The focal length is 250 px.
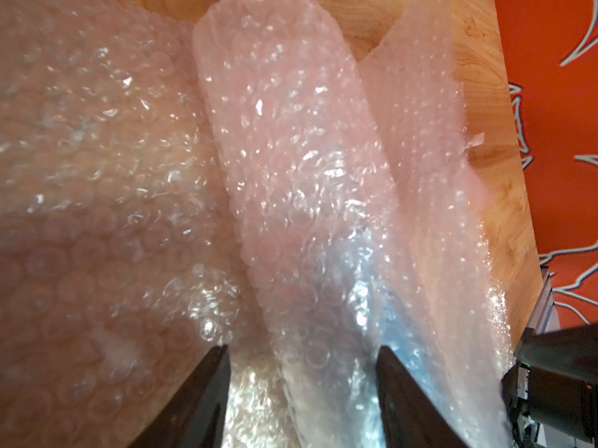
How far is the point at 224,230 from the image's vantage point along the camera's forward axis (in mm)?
118

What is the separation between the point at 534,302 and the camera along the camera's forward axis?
429 millimetres

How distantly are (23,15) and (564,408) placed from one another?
536mm

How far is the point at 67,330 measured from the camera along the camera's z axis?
0.09 meters

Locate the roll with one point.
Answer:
[289, 174]

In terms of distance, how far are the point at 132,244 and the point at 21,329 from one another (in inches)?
1.43

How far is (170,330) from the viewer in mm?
103

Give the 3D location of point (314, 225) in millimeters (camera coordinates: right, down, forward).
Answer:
(6, 0, 97)

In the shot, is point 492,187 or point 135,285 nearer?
point 135,285

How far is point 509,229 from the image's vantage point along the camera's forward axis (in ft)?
1.25

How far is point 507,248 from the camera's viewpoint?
0.37m

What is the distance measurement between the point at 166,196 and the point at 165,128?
27 millimetres

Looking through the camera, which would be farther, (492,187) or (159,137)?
(492,187)

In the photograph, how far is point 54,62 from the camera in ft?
0.28

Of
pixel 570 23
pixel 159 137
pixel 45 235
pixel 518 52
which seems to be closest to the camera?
pixel 45 235

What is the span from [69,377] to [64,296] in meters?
0.03

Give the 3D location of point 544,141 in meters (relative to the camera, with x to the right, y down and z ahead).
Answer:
(0.491, -0.155, 0.488)

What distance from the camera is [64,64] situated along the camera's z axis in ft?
0.29
